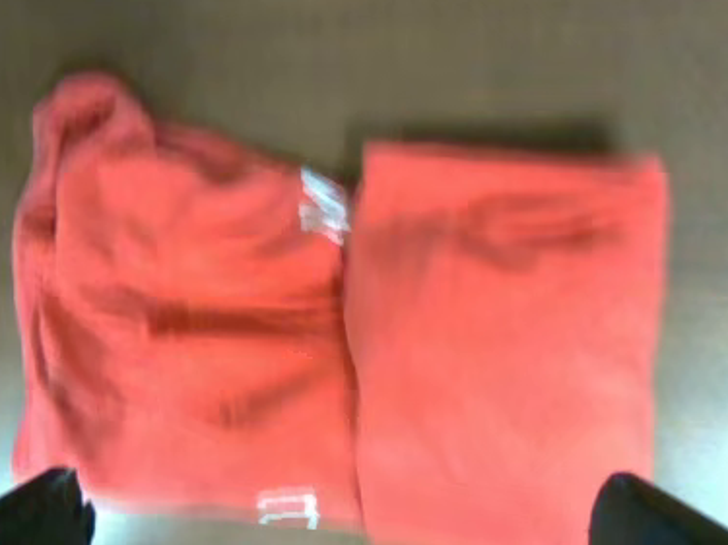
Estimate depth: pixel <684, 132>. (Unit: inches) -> Looks like 12.8 in.
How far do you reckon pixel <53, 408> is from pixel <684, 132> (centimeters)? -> Straight line: 40.4 cm.
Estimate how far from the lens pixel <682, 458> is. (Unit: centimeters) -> 34.2 cm or so.
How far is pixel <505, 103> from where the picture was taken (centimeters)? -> The camera is 34.3 cm from pixel <505, 103>.
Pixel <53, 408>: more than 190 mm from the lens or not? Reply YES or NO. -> YES
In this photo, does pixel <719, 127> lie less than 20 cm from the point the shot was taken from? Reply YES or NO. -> NO
